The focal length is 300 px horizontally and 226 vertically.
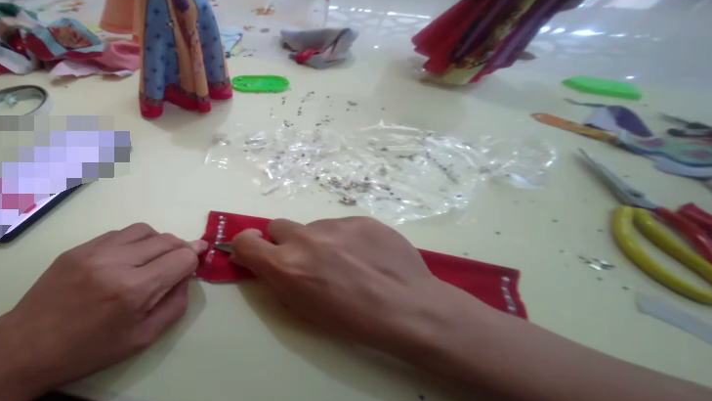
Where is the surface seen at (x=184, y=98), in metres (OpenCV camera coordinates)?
(-0.181, -0.153, 0.296)

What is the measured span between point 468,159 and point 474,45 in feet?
0.67

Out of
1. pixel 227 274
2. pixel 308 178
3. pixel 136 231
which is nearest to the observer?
pixel 136 231

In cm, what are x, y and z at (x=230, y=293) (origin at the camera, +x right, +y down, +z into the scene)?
(-8.8, 9.4, 22.2)

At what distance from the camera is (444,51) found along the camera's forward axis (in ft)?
1.54

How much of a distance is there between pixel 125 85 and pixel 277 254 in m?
0.36

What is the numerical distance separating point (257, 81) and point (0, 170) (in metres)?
0.33

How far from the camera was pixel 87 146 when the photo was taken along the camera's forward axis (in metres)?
0.21

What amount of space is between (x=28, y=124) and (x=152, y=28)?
0.21 meters

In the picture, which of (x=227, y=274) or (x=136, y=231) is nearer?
(x=136, y=231)

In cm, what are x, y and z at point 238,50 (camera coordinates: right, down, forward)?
(-16.4, -31.0, 42.7)

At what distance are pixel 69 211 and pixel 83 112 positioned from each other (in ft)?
0.60

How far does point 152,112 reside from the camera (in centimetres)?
27.4

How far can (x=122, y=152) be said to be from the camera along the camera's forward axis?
9.34 inches

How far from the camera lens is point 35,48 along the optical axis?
0.25 m

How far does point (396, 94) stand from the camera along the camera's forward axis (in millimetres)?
465

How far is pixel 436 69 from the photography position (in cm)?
48.9

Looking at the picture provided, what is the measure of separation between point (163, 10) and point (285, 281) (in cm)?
29.7

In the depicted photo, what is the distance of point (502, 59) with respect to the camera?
478 millimetres

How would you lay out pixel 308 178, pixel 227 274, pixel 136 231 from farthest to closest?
pixel 308 178 → pixel 227 274 → pixel 136 231

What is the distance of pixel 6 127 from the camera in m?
0.21
